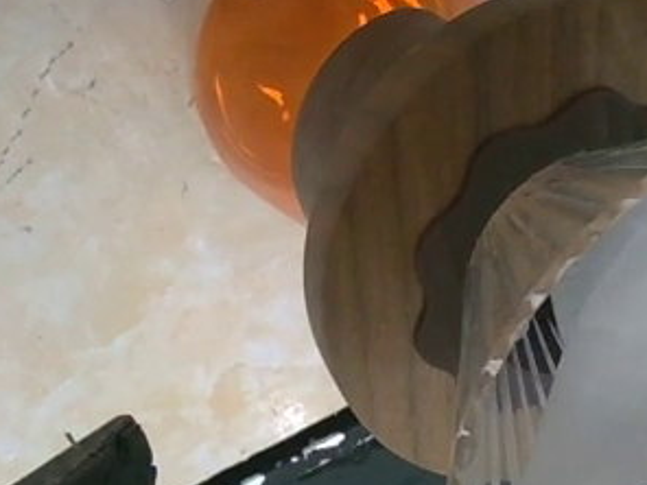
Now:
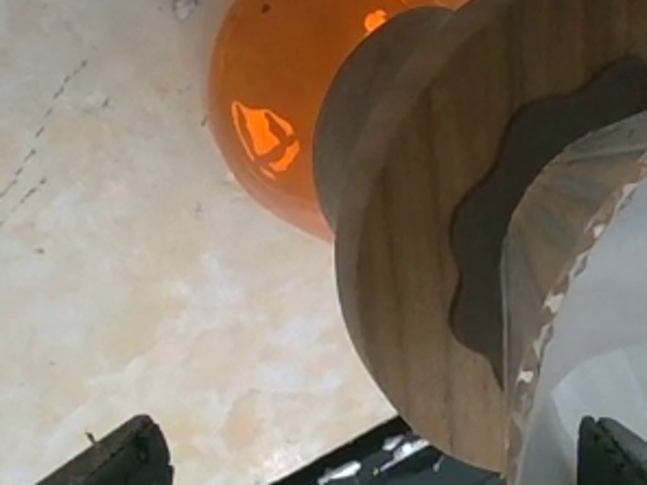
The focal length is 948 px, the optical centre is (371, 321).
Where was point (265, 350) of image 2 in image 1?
[251, 326]
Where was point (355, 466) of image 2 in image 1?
[339, 437]
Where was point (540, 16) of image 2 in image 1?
[509, 49]
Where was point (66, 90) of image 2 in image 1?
[52, 71]
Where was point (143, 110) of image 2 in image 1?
[129, 91]
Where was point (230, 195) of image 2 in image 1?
[217, 175]
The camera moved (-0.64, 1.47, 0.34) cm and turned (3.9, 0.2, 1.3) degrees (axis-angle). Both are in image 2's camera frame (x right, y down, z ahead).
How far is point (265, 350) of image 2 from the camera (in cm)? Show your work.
In image 1: (251, 326)
Lens distortion: small
Without the rotation = (251, 326) rotated by (-3.9, -0.2, -1.3) degrees = (248, 393)
Disparity in y = 393 − 350 = 43 px
Pixels from centre = 393 − 321 = 72 px
Depth = (focal length × move down − pixels from centre × move ahead) ÷ disparity = (948 × 1.47 − 72 × 0.34) ÷ 43 = (1393.56 − 24.48) ÷ 43 = 1369.08 ÷ 43 = 31.8 cm
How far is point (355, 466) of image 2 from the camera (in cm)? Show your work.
In image 1: (339, 437)
Lens distortion: small
Without the rotation = (339, 437) rotated by (-3.9, -0.2, -1.3) degrees = (339, 504)
Disparity in y = 504 − 466 = 38 px
Pixels from centre = 504 − 321 = 183 px
Depth = (focal length × move down − pixels from centre × move ahead) ÷ disparity = (948 × 1.47 − 183 × 0.34) ÷ 38 = (1393.56 − 62.22) ÷ 38 = 1331.34 ÷ 38 = 35.0 cm
